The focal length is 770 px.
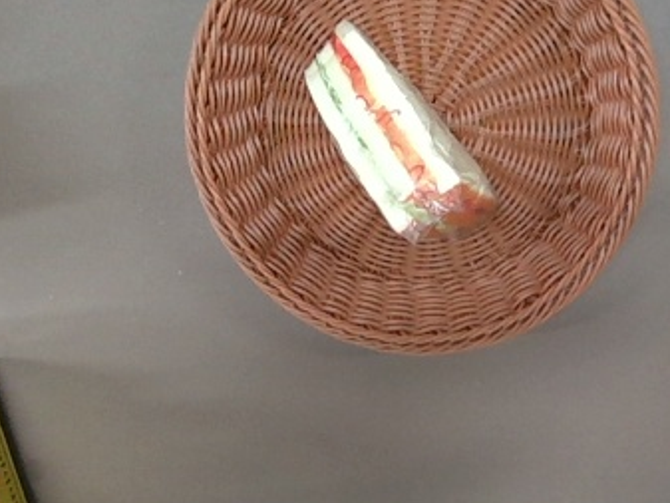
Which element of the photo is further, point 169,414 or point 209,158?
point 169,414

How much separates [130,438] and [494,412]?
0.293 metres

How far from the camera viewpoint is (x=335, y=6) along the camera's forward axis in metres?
0.512

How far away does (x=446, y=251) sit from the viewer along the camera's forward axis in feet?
1.765

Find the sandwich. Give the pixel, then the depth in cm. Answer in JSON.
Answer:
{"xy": [394, 132], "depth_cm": 43.9}

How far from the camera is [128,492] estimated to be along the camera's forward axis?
649mm

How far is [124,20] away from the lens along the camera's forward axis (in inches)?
21.62

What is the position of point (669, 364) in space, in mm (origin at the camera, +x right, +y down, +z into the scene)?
(248, 83, 544)

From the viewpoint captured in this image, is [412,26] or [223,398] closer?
[412,26]

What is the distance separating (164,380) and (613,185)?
0.368 meters

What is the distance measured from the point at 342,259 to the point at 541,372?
172mm

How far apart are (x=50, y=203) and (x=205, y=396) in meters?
0.182

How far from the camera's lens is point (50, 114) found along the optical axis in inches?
22.64

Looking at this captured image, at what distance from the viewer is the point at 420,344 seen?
1.687 ft

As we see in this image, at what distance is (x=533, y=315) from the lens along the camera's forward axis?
494mm

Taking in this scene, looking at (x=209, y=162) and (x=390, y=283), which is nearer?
(x=209, y=162)

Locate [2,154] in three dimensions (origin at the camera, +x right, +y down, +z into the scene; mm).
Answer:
(-235, -68, 589)

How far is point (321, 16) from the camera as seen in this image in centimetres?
51.4
